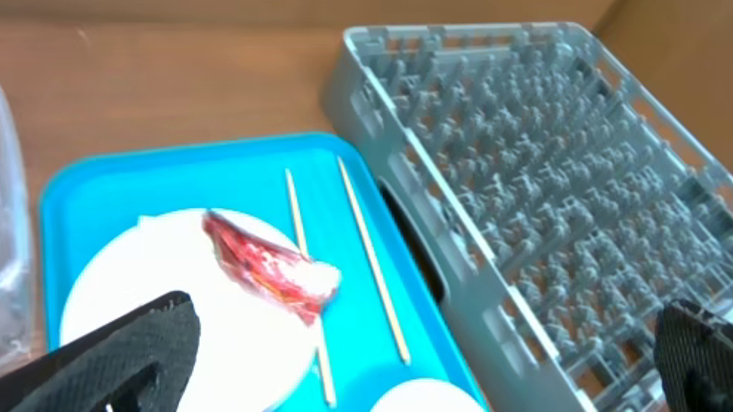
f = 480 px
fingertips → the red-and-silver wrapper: 35 centimeters
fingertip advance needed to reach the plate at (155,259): 23 centimeters
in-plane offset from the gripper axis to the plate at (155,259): 22 centimeters to the left, then 18 centimeters down
